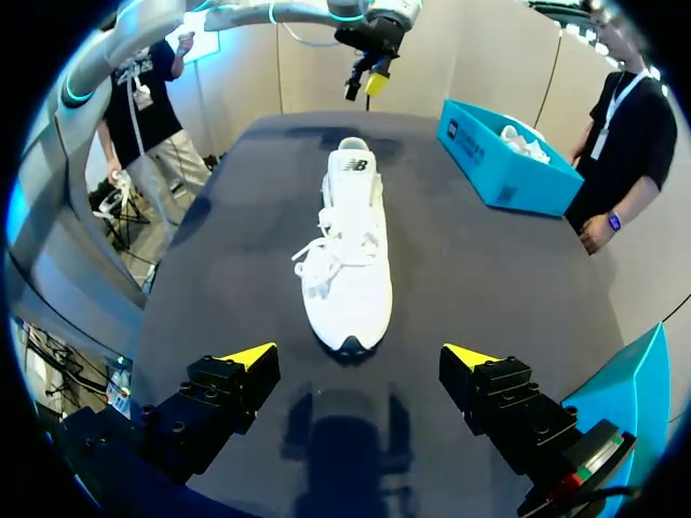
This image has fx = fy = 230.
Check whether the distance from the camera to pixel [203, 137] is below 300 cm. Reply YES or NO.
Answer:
YES.
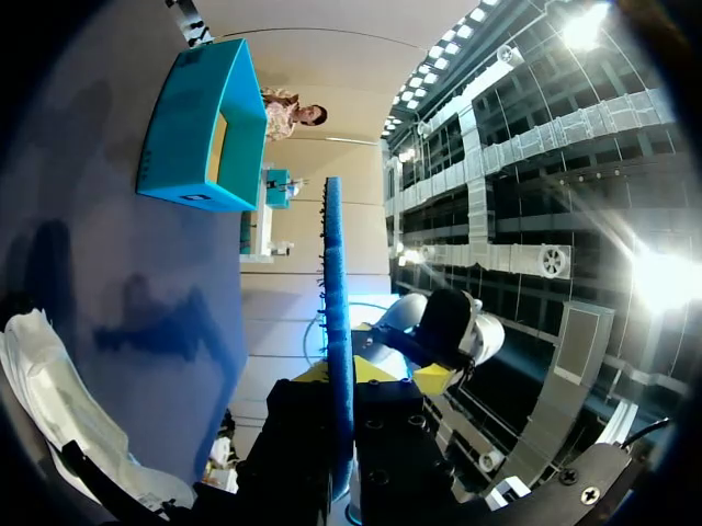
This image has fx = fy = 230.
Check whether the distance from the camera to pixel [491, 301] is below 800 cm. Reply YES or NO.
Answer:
YES.
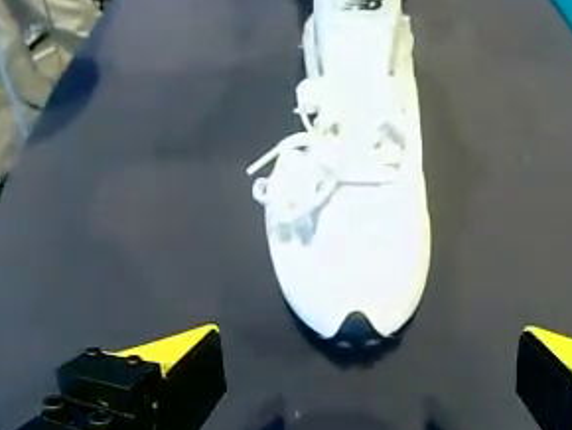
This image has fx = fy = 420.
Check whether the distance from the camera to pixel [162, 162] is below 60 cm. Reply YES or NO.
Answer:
YES.
